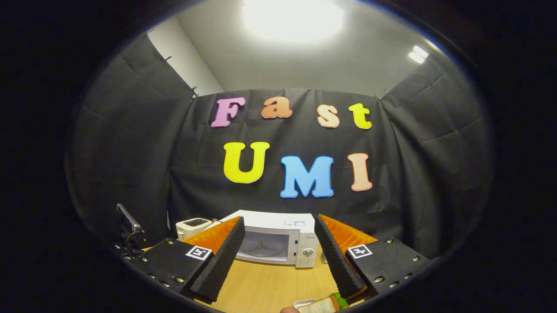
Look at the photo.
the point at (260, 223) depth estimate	51.9 cm
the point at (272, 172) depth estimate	89.0 cm
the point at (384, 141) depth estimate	86.3 cm
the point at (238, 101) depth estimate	104.1 cm
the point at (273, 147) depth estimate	93.6 cm
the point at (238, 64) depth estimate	172.1 cm
